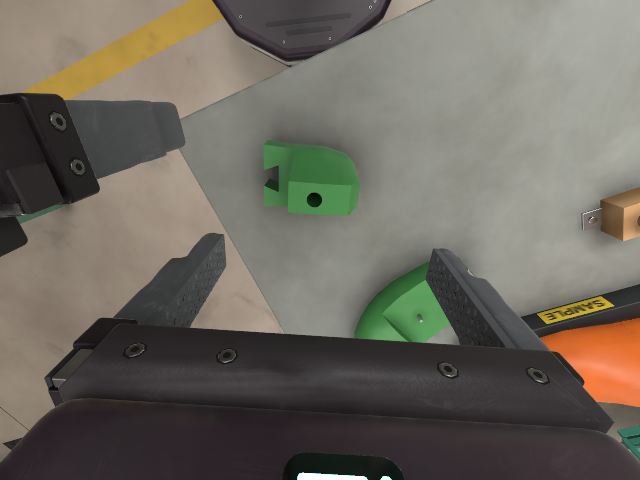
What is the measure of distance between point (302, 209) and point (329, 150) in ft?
0.296

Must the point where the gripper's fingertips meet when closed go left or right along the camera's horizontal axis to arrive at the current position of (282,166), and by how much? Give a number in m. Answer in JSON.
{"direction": "left", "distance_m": 0.044}

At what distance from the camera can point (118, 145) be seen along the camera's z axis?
95mm

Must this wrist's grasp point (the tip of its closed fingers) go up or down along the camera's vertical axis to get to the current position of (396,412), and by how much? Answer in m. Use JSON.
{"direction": "down", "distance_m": 0.025}

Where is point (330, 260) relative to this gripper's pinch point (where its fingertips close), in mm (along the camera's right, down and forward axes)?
(10, 18, 239)

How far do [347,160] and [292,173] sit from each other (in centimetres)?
7.0

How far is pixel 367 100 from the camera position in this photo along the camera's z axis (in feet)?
1.051

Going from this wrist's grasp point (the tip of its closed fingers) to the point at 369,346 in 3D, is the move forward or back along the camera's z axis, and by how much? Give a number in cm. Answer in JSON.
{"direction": "back", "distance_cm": 9.0}

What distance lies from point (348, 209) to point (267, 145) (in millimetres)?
112

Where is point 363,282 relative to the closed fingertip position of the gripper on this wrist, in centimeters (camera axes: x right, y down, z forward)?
(5.6, 5.0, 25.3)

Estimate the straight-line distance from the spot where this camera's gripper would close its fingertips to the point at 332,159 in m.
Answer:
0.161

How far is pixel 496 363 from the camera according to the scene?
7.1cm

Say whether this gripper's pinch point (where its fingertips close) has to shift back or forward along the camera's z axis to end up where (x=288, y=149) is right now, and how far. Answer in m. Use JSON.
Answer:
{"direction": "forward", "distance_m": 0.145}

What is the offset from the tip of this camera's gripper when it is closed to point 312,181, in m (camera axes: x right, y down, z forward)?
(-0.011, -0.060, 0.094)

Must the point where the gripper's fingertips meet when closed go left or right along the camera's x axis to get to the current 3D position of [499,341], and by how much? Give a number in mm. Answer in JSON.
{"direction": "right", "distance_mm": 55}

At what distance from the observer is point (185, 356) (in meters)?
0.067

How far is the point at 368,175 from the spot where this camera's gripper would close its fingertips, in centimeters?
21.6

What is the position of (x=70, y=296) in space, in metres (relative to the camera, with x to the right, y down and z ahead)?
(-1.183, 0.268, 1.417)

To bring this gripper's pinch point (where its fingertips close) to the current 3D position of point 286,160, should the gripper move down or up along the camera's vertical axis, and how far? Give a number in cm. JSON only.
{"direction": "up", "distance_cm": 9.3}

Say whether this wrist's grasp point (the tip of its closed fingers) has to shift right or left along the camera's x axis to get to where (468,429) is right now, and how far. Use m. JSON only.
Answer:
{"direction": "right", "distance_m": 0.023}
